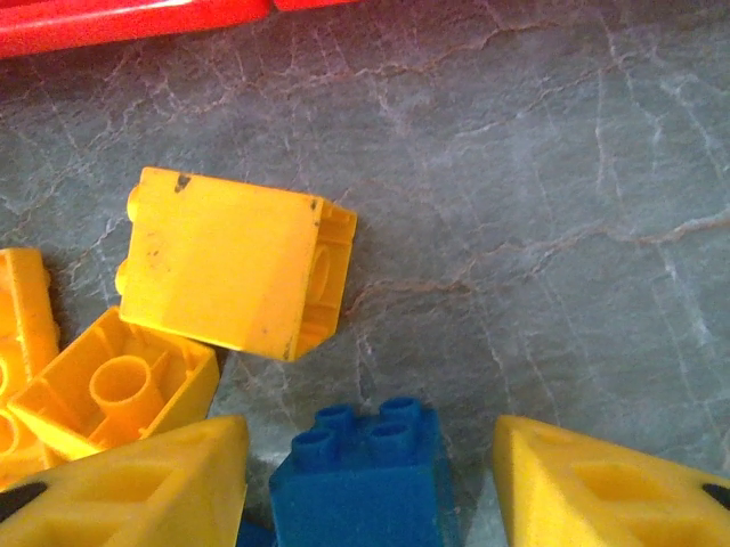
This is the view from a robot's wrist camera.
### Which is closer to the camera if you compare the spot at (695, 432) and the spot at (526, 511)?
The spot at (526, 511).

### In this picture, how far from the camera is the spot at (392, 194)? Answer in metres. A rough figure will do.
Around 0.11 meters.

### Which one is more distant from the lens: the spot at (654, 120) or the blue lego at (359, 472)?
The spot at (654, 120).

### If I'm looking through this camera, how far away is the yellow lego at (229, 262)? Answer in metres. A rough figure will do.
Around 0.09 meters.

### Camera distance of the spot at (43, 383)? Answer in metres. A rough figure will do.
Around 0.10 meters.

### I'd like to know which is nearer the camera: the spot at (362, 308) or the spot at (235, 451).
The spot at (235, 451).

